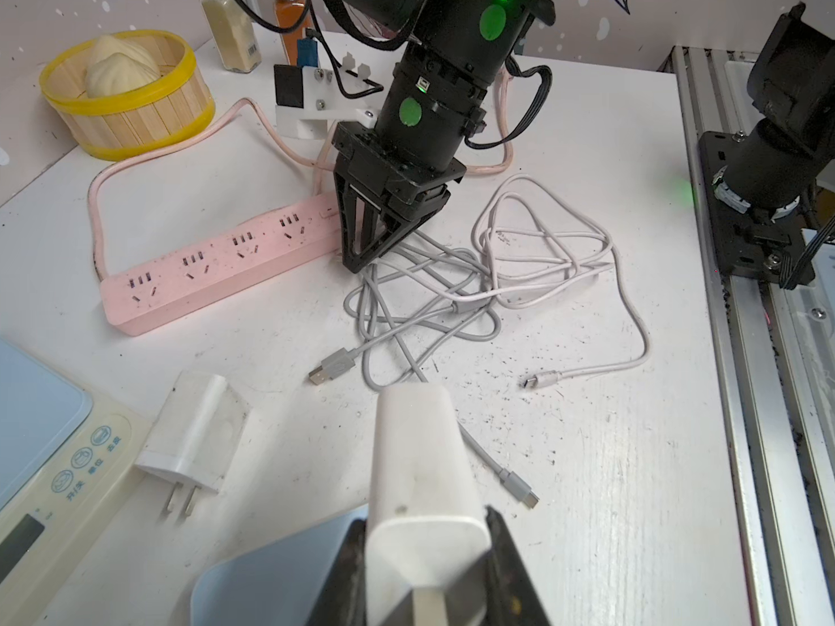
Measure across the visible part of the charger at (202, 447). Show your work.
True size: about 5.3 cm
Edges: (154, 425), (231, 461)
Size in the image = sqrt((231 - 154)^2 + (461 - 425)^2) = 85 px
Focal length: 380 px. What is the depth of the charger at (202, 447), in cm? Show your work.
Depth = focal length * true size / size in the image = 380 * 5.3 / 85 = 23.7 cm
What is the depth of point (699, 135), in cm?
44.8
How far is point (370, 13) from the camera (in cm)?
20.2
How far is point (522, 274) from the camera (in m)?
0.344
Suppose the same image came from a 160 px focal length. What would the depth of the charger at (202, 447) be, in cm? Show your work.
Depth = focal length * true size / size in the image = 160 * 5.3 / 85 = 10.0 cm
